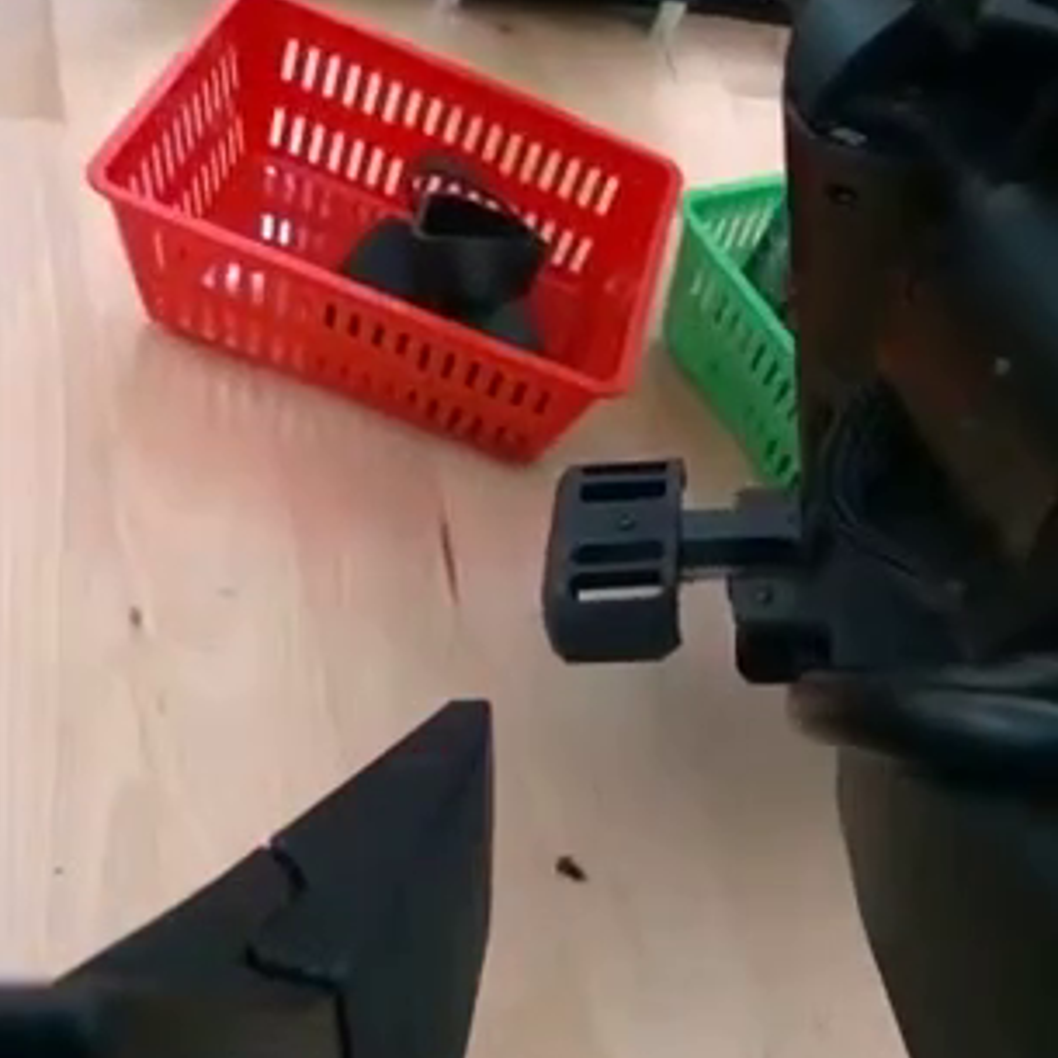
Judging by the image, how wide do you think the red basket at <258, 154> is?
Somewhere near 6.4 inches.
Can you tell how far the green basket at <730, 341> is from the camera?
15.0 inches or so.
